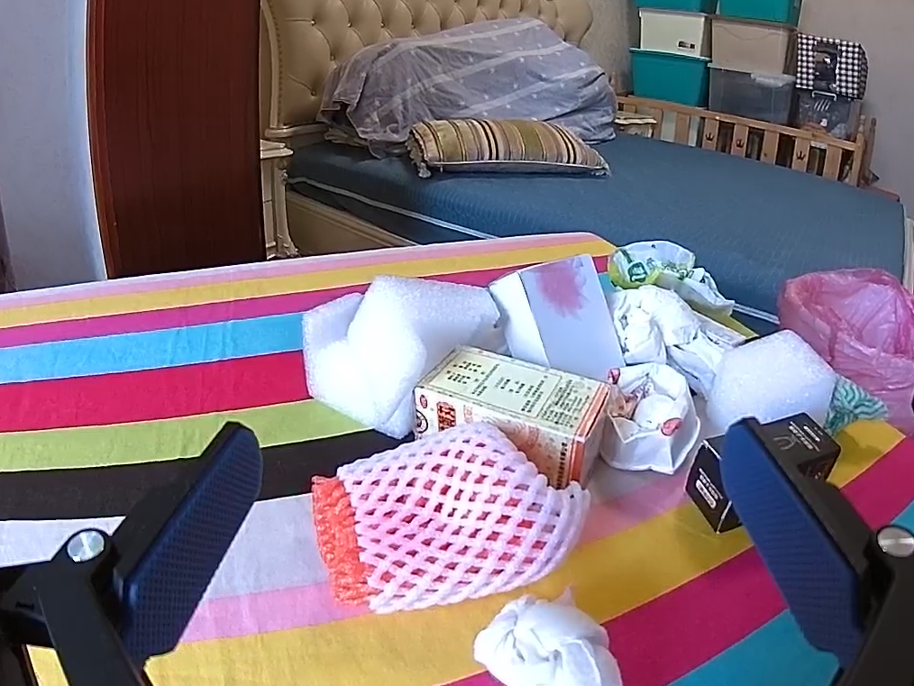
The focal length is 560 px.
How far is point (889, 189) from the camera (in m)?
3.30
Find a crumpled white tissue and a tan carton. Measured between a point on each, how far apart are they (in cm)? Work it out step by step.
Crumpled white tissue: at (554, 667), depth ≈ 16.3 cm
Tan carton: at (513, 412), depth ≈ 28.0 cm
Gap in the image plane ≈ 7.2 cm
Depth gap = 28.0 - 16.3 = 11.7 cm
Distance = √(gap in the image plane² + depth gap²) = √(7.2² + 11.7²) = 13.7 cm
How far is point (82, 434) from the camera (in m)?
0.29
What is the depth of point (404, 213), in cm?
157.5
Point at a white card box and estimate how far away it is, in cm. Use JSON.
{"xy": [561, 314], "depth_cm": 36.0}
